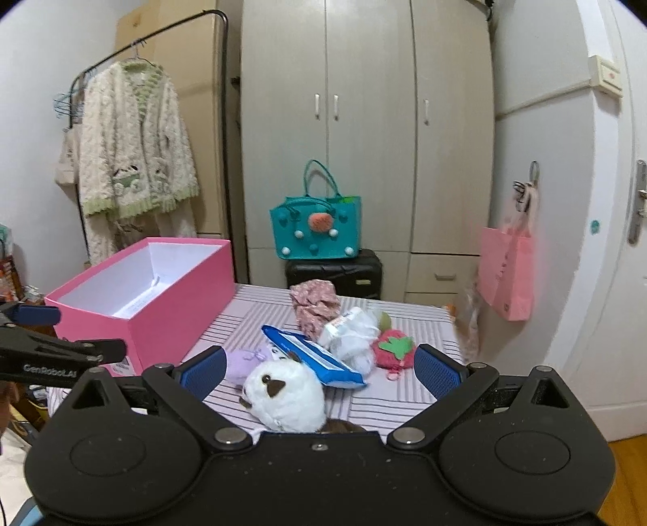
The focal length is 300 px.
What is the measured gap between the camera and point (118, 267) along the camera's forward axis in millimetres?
471

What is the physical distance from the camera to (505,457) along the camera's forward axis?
0.136ft

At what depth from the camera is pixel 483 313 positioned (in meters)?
1.145

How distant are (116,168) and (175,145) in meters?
0.309

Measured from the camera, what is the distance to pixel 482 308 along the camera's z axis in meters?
1.147

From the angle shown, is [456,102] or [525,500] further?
[456,102]

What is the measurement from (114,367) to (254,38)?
4.141 feet

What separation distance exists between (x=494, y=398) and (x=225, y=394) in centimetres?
32.2

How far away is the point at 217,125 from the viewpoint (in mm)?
1203

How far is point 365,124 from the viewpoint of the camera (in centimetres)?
104.4

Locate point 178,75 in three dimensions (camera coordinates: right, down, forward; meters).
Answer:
(-0.674, -0.984, 1.083)

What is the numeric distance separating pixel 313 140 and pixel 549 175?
85.5 cm

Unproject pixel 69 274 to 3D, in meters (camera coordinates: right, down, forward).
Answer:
(-1.359, -0.032, 1.233)

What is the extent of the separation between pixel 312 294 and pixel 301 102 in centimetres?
91.9

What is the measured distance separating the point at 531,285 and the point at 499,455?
92.4 cm

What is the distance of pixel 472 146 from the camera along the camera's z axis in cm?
102.3

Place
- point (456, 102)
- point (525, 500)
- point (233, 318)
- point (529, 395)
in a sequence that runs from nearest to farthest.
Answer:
point (525, 500), point (529, 395), point (233, 318), point (456, 102)

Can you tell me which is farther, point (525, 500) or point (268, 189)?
point (268, 189)

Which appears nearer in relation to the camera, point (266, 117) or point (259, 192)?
point (266, 117)

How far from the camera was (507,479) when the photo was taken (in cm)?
3.6

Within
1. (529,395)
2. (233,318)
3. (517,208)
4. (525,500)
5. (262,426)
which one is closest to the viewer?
(525,500)

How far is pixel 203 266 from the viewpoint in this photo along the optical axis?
0.431 metres

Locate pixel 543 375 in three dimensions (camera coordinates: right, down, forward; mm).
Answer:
(70, 29, 71)
